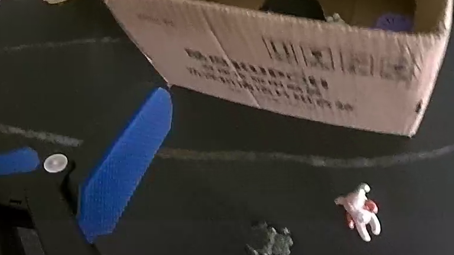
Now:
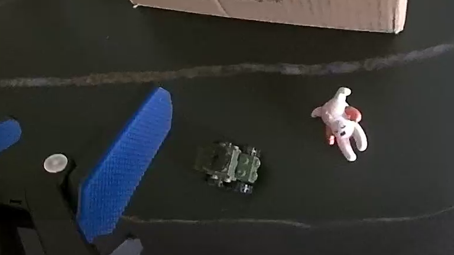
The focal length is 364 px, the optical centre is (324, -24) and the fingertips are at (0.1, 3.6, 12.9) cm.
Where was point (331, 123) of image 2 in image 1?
[352, 211]
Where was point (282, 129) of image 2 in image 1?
[309, 212]
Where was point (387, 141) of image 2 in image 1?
[398, 227]
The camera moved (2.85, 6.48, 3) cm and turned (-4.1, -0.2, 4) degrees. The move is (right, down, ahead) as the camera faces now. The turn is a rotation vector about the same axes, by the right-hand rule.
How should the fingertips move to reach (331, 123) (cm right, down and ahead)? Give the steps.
Match in image 1: (352, 211)
Lens distortion: too large to triangulate
Estimated depth: about 20.1 cm
Right of the camera: about 0.4 cm
Down from the camera: about 8.6 cm
From the fingertips = (right, down, depth) - fingertips = (0.4, 8.6, 20.1) - (0.1, 3.6, 12.9) = (0.3, 5.0, 7.2) cm
Would closing now pinch that exact spot? no
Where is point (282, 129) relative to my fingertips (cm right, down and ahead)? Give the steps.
Match in image 1: (309, 212)
Lens distortion: too large to triangulate
Estimated depth: about 21.6 cm
Right of the camera: about -2.7 cm
Down from the camera: about 9.7 cm
From the fingertips = (right, down, depth) - fingertips = (-2.7, 9.7, 21.6) - (0.1, 3.6, 12.9) = (-2.8, 6.1, 8.7) cm
Would closing now pinch that exact spot? no
